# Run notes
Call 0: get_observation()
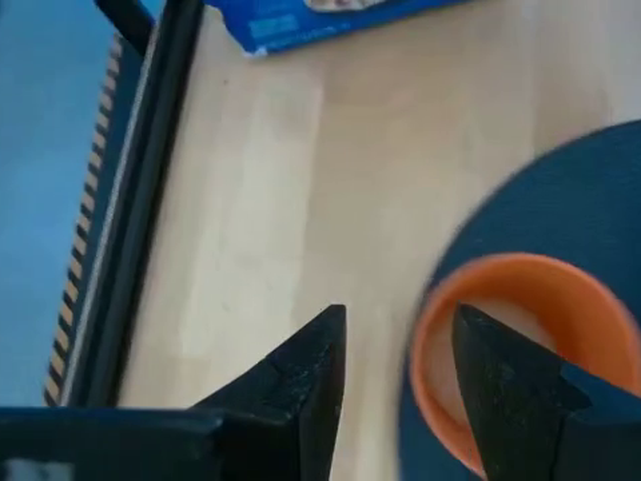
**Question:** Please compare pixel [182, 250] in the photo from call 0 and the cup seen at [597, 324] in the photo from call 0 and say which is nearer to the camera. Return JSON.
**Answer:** {"answer": "cup seen at [597, 324] in the photo from call 0"}

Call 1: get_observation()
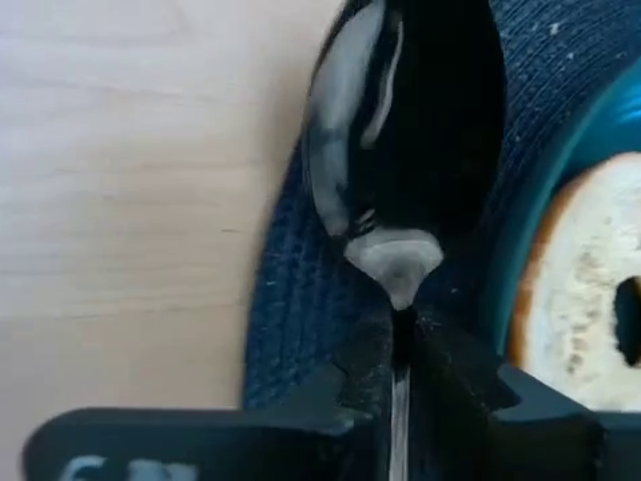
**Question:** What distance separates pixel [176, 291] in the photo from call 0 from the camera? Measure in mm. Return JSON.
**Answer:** {"answer_mm": 284}

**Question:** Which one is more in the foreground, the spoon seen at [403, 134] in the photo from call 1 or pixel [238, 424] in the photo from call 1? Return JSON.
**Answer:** {"answer": "pixel [238, 424] in the photo from call 1"}

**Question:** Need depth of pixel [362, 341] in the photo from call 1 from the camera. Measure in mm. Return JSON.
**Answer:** {"answer_mm": 82}

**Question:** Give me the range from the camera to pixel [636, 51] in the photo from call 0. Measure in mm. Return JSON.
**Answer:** {"answer_mm": 272}

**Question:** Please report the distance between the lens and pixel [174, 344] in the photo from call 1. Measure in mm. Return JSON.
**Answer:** {"answer_mm": 111}

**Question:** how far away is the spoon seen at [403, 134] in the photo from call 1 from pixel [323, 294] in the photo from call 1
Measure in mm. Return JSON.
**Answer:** {"answer_mm": 46}

